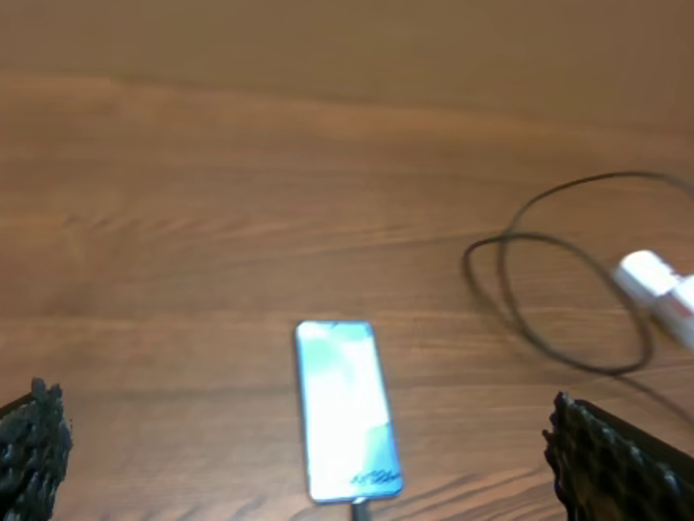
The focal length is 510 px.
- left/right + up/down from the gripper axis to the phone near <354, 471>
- Shift 1.3 inches right and 10.9 inches down.
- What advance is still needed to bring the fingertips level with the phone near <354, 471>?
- Roughly 8.4 inches ahead of the tips.
